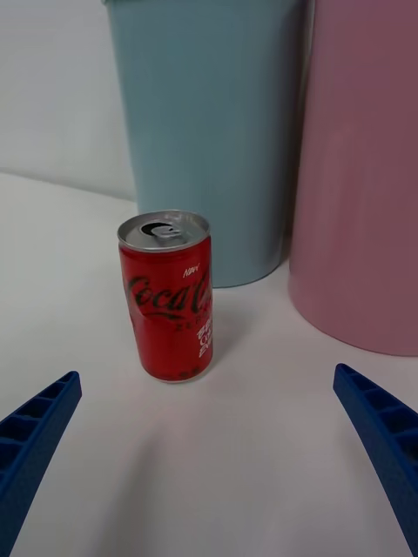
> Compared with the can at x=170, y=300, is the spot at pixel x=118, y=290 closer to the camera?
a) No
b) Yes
a
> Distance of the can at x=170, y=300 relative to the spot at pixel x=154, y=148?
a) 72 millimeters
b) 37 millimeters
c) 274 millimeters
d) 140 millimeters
d
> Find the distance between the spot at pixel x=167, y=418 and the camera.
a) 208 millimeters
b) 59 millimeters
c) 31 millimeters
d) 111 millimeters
a
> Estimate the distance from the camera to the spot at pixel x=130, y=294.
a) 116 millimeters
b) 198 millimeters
b
